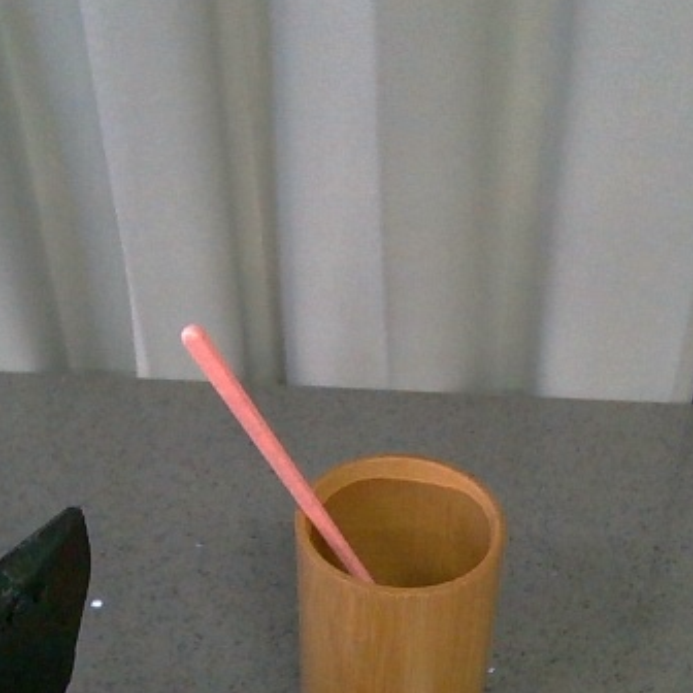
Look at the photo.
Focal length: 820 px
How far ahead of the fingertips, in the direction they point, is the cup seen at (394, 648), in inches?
5.2 inches or so.
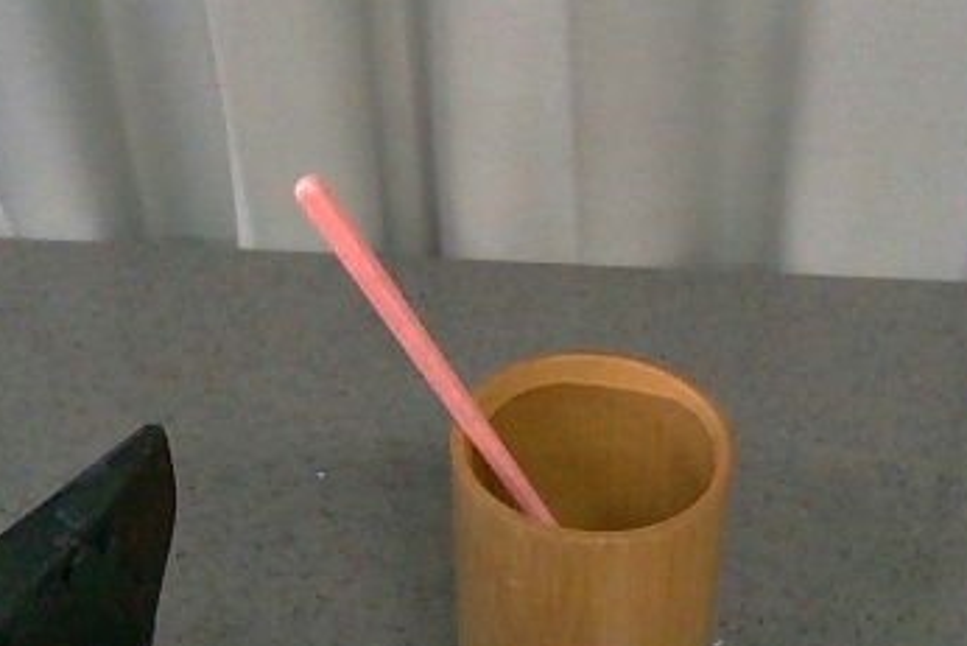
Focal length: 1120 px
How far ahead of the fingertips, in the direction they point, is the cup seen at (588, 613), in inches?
5.2 inches or so.
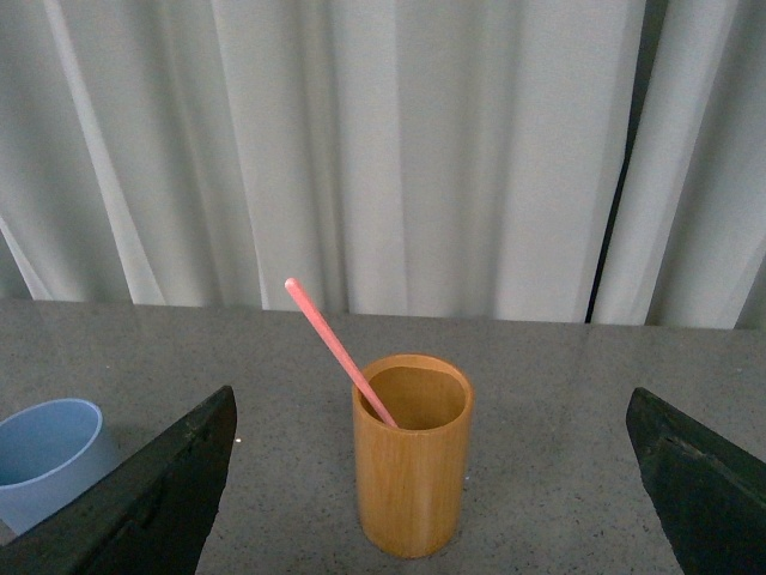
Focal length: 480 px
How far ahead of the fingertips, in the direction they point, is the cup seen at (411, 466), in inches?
5.2 inches or so.
